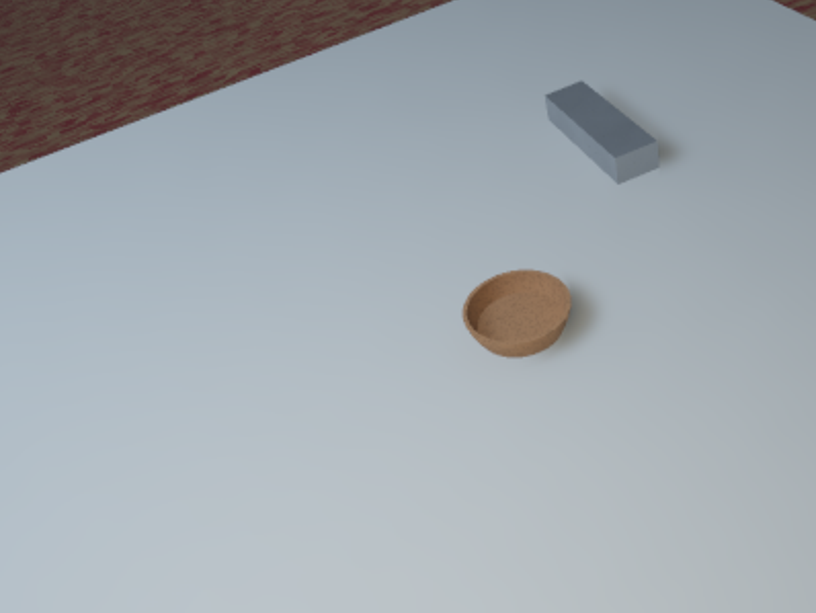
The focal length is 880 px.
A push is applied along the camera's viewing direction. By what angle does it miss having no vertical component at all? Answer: Approx. 40 degrees.
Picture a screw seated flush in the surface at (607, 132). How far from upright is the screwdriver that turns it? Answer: Approx. 1 degree.
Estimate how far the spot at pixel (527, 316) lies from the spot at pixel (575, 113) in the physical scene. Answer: Approx. 21.3 cm.
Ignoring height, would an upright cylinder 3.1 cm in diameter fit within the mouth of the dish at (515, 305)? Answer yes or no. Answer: Yes.
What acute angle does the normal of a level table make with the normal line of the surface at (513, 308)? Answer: Approx. 0 degrees.
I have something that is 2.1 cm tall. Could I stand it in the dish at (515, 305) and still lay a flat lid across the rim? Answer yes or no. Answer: No.
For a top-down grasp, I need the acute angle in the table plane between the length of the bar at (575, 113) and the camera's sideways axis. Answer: Approx. 71 degrees.
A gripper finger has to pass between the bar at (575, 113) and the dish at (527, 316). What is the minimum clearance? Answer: Approx. 12.3 cm.
